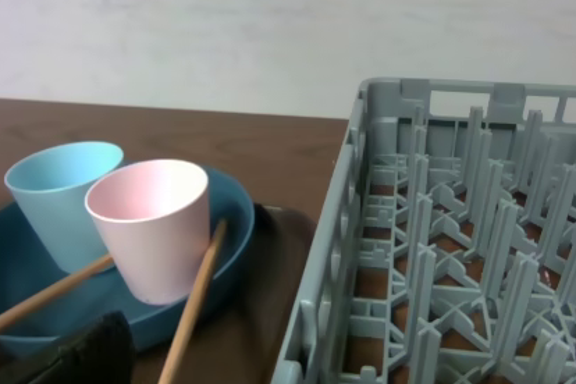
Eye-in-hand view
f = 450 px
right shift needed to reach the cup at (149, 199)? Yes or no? No.
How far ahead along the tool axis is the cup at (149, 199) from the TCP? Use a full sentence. The approach-axis offset between the TCP and the cup at (149, 199) is 22.0 centimeters.
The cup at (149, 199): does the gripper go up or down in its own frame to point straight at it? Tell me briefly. Move the gripper down.
